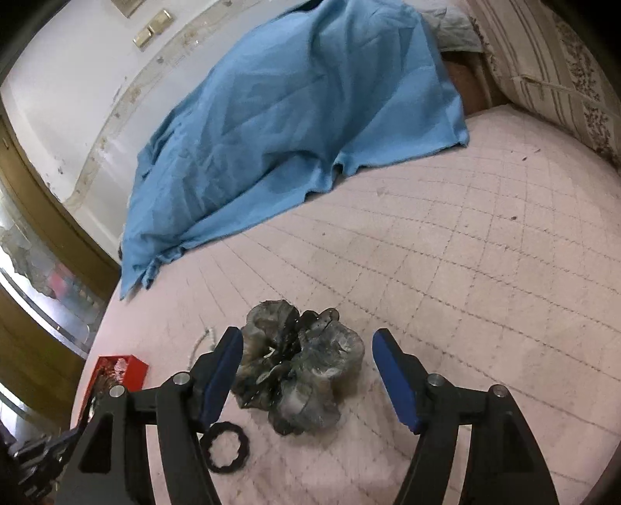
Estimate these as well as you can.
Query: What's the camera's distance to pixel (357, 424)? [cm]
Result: 13.1 centimetres
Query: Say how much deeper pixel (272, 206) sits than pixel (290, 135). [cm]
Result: 6.3 centimetres
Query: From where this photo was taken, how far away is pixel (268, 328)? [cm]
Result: 15.4 centimetres
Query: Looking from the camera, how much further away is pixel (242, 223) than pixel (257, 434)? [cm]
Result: 27.6 centimetres
